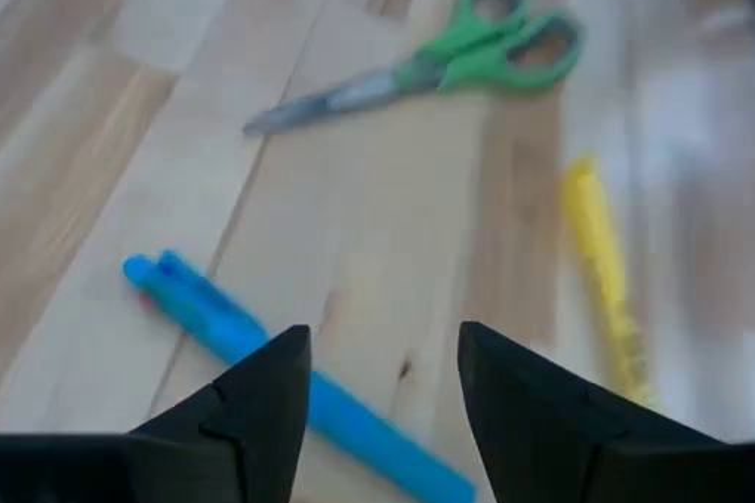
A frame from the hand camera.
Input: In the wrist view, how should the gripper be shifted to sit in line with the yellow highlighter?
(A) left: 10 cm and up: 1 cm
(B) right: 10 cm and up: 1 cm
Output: (B)
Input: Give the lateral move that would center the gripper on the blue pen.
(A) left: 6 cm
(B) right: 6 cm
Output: (A)
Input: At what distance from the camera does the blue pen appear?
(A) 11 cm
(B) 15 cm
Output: (B)
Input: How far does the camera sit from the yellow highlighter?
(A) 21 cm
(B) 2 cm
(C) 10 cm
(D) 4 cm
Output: (A)
